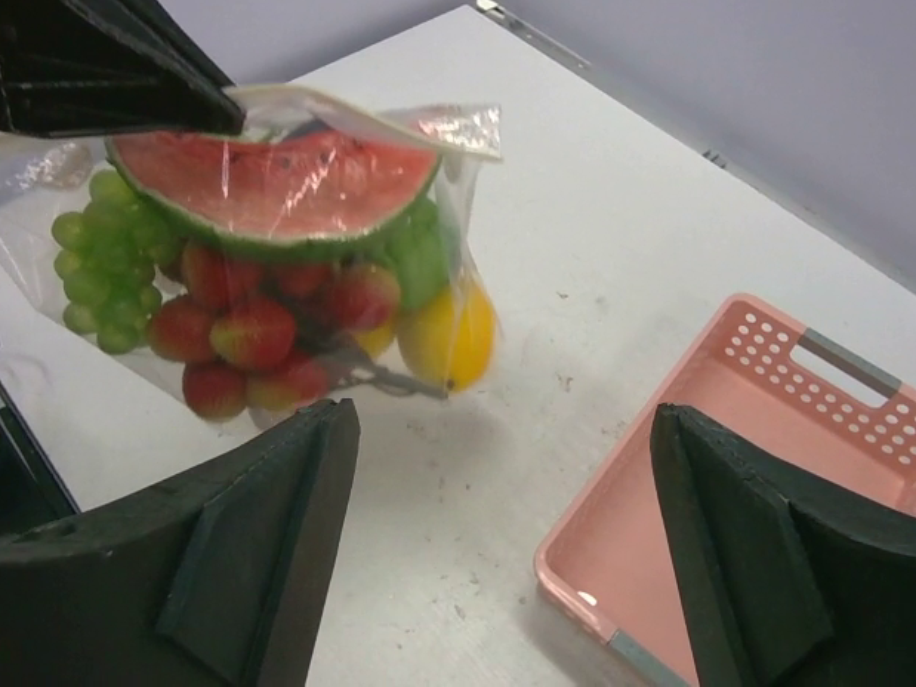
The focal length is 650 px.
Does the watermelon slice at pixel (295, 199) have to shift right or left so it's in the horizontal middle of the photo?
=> right
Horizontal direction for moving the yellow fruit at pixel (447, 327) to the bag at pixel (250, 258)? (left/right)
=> left
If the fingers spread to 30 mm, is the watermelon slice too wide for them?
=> yes
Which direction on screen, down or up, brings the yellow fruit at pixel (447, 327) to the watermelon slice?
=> up
